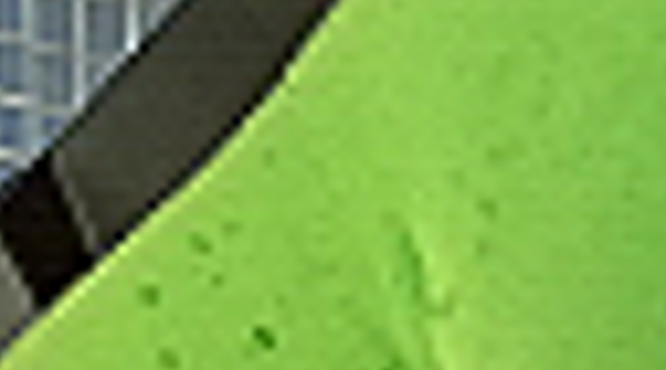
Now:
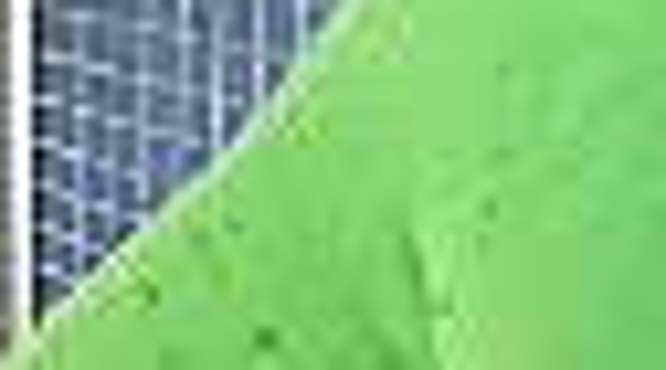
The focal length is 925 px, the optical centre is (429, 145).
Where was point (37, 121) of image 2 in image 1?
out of view
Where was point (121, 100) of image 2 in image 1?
out of view
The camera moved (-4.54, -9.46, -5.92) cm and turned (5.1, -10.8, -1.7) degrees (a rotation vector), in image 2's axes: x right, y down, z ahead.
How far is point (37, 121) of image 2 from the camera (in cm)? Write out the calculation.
Same point in image 1: out of view, so can't triangulate
Estimated depth: about 110.2 cm
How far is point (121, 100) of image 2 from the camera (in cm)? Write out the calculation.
Same point in image 1: out of view, so can't triangulate
Estimated depth: about 101.1 cm
